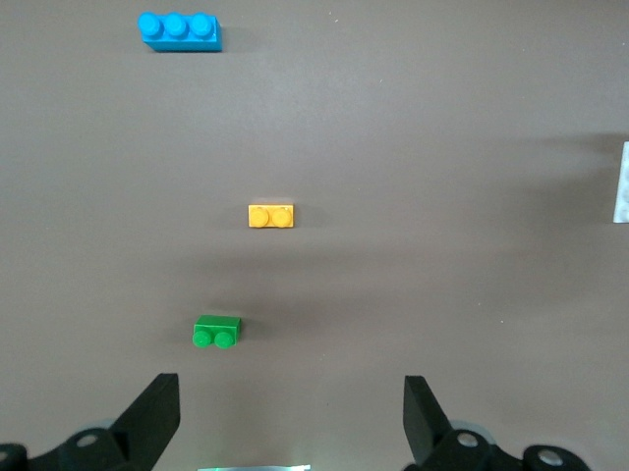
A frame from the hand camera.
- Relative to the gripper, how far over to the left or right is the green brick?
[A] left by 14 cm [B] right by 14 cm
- [A] left by 14 cm
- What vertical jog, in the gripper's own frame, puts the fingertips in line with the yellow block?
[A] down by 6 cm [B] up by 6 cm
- [B] up by 6 cm
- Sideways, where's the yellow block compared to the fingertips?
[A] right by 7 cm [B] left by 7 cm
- [B] left by 7 cm
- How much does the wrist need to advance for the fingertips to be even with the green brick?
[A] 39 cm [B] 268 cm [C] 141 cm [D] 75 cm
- [A] 39 cm
